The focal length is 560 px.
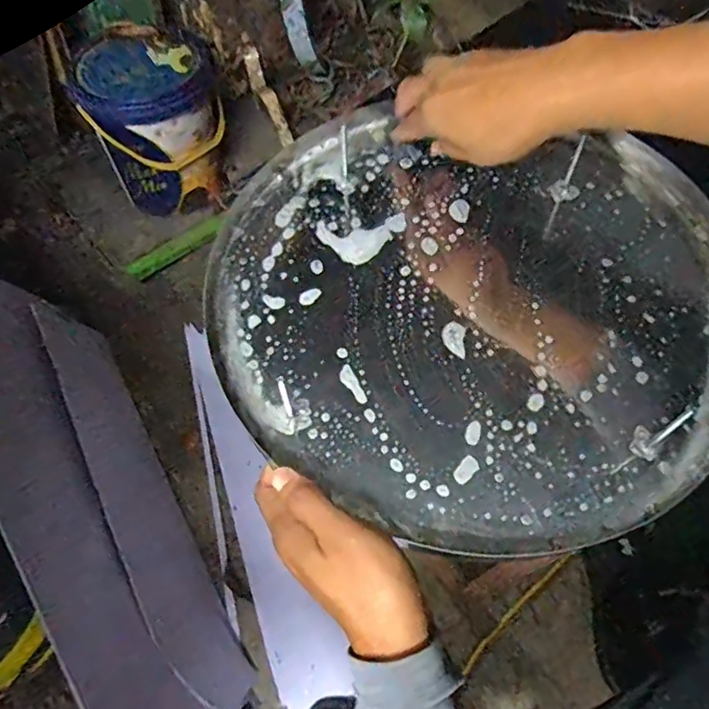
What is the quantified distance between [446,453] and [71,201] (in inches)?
47.95

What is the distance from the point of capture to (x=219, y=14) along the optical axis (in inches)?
40.05

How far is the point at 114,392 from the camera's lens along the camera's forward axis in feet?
3.240

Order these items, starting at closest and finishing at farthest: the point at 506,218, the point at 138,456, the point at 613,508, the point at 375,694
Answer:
the point at 375,694, the point at 613,508, the point at 506,218, the point at 138,456

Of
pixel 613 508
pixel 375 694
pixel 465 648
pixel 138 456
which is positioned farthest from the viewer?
pixel 138 456

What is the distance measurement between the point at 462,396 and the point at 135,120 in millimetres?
763

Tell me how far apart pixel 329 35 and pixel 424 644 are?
121.4cm

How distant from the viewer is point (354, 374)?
41.5 centimetres

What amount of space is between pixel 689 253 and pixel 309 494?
355 millimetres

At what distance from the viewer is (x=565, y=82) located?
0.359m

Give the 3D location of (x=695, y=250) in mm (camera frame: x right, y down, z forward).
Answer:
(272, -83, 448)

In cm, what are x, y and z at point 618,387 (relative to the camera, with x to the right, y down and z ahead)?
(18.9, 2.4, 40.3)

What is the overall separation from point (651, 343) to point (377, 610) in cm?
27.7

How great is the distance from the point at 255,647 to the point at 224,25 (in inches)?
42.21

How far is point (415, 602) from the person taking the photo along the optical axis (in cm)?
31.2

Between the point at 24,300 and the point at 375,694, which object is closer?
the point at 375,694

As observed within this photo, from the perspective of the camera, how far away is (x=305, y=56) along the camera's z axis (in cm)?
108.0

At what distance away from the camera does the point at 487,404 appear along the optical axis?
1.314 feet

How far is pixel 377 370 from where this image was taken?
416 mm

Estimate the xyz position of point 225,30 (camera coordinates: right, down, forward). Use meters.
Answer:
(-0.239, -0.598, 1.036)

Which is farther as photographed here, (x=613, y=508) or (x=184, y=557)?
(x=184, y=557)

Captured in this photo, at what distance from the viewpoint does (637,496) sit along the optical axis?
368 mm

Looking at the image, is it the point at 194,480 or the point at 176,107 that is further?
the point at 194,480
